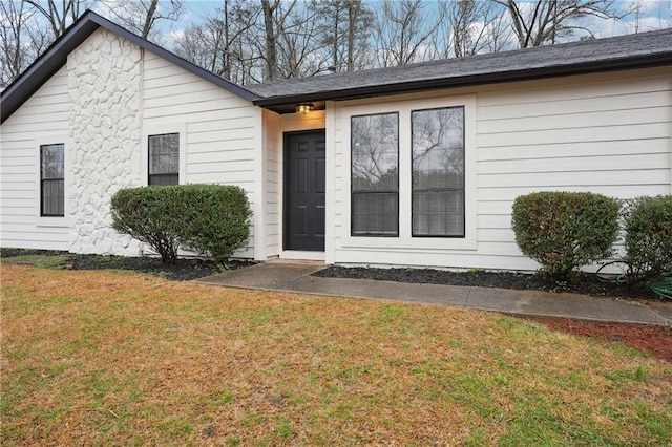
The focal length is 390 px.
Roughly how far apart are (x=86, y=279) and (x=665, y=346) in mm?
6225

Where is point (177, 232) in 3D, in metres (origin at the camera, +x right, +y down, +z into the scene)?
(-2.34, 0.13, 5.74)

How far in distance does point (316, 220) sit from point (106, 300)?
11.3 feet

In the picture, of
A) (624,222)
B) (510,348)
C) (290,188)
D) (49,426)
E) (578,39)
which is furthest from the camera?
(578,39)

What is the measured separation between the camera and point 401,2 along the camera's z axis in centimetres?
1596

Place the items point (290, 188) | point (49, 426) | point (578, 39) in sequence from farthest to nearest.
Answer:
point (578, 39), point (290, 188), point (49, 426)

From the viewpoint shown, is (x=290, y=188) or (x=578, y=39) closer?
(x=290, y=188)

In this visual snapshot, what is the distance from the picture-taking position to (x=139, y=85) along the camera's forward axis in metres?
7.34

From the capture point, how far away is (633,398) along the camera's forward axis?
210cm

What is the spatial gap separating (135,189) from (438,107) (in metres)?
4.77

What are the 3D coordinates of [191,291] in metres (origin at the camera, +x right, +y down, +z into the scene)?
(-1.68, 0.79, 4.52)

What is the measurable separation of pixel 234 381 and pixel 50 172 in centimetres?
845

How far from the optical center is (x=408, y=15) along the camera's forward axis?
51.9ft

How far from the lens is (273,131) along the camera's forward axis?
6789 mm

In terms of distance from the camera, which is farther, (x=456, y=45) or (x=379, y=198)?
(x=456, y=45)

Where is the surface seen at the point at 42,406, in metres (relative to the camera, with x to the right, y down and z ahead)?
(-1.59, 0.99, 2.10)

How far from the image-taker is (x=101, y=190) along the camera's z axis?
7.59m

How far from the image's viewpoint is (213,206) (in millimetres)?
5723

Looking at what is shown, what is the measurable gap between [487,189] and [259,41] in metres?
14.4

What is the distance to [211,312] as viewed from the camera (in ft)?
12.0

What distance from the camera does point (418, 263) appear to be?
5.62m

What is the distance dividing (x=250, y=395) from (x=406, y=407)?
2.83 ft

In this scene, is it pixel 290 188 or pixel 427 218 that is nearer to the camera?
pixel 427 218
